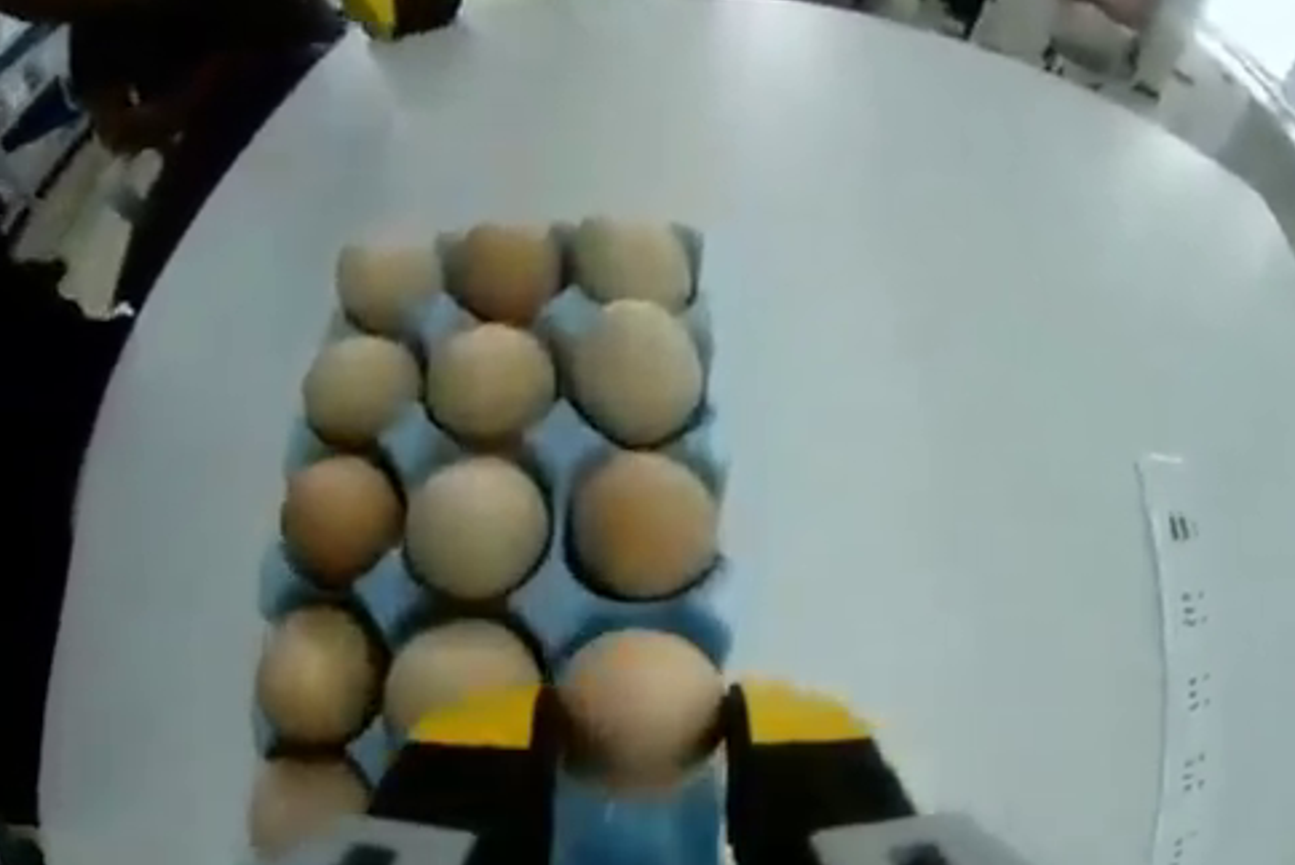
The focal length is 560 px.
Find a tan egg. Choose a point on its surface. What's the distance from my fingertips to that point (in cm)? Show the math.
Where the fingertips would meet: at (688, 654), depth ≈ 12.8 cm
Tan egg: at (643, 515), depth ≈ 16.1 cm
Forward = object depth - fingertip depth = 16.1 - 12.8 = 3.3 cm
Right of the fingertips ≈ -1.1 cm
Down from the fingertips ≈ -2.9 cm
Straight-line distance = √(forward² + right² + down²) = √(3.3² + (-1.1)² + (-2.9)²) = 4.5 cm
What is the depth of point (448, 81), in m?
0.348
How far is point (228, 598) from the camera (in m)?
0.184
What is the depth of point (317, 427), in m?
0.179
